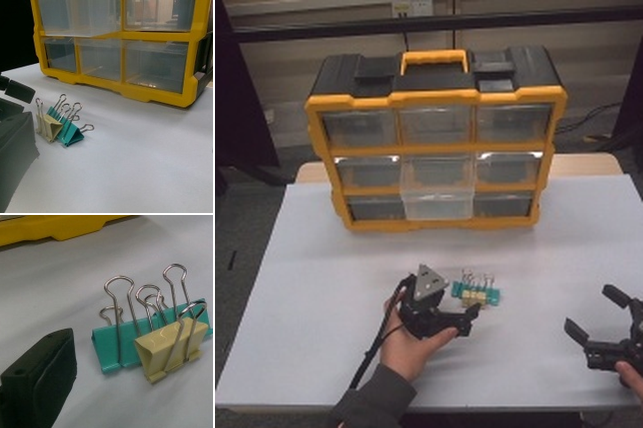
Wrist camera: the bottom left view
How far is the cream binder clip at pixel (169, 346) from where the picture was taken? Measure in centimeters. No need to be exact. Roughly 12 centimeters.
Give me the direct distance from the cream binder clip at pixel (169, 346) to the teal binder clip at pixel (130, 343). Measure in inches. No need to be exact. It comes to 1 inch.
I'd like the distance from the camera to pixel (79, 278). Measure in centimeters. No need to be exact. I'd say 20 centimeters.
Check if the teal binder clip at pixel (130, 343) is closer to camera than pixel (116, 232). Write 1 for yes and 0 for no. 1
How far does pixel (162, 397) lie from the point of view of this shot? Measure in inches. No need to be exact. The camera is 5 inches from pixel (162, 397).
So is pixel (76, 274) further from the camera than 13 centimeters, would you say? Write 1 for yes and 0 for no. 1
